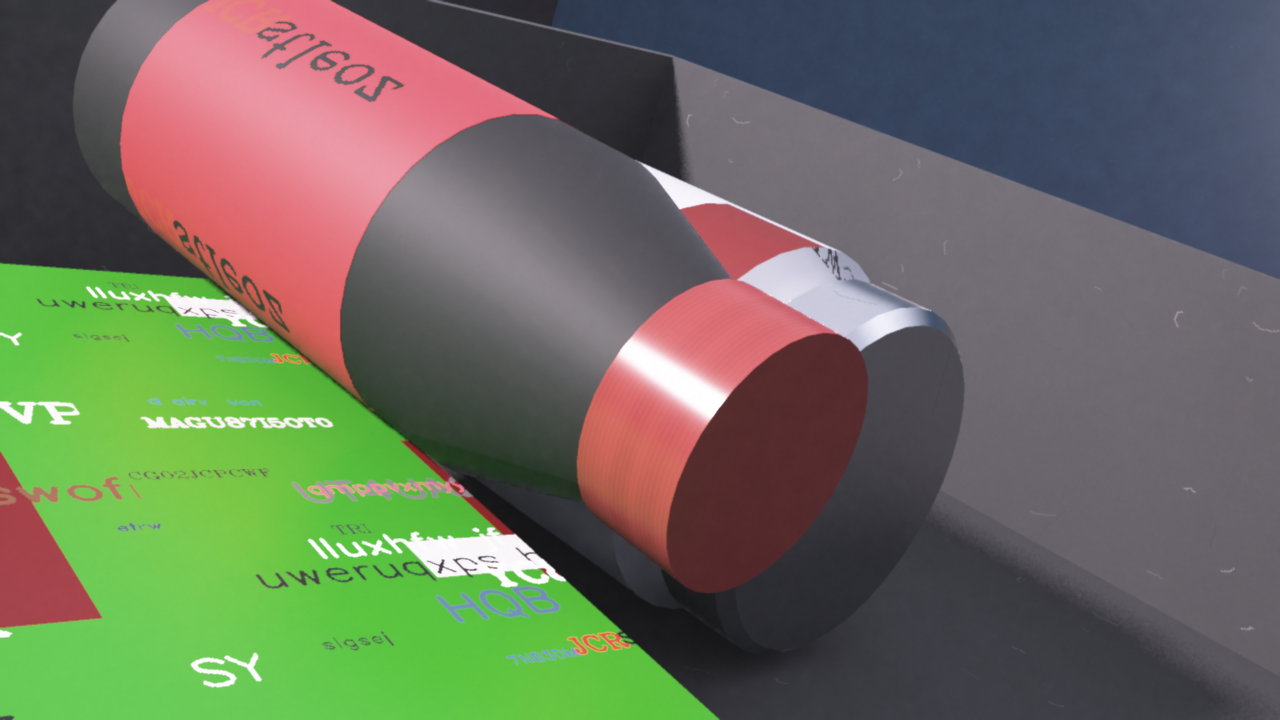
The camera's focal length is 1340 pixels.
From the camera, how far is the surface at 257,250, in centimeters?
15.9 centimeters
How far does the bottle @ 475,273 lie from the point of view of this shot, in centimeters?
13.8 centimeters
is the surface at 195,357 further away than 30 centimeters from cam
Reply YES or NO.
NO
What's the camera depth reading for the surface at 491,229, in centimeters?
13.9 centimeters
